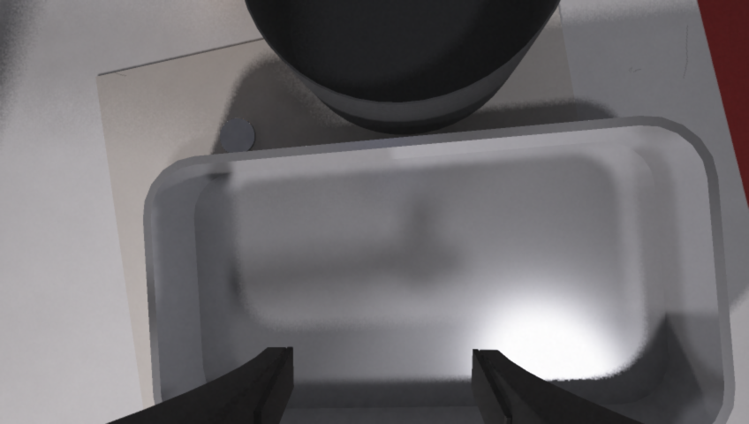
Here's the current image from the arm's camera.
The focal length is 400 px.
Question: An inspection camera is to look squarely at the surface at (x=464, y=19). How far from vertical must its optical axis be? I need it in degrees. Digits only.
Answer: 0

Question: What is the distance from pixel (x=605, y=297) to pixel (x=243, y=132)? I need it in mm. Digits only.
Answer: 251

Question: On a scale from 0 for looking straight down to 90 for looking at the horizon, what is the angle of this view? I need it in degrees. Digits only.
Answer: 7

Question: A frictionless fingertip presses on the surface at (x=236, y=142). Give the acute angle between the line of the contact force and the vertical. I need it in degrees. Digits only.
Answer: 0

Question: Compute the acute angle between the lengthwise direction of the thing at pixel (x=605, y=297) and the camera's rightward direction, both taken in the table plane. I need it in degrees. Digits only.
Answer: 4

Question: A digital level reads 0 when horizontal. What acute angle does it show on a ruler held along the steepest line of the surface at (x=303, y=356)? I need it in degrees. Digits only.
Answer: 0

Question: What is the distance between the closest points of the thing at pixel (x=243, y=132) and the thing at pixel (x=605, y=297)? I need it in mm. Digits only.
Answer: 8

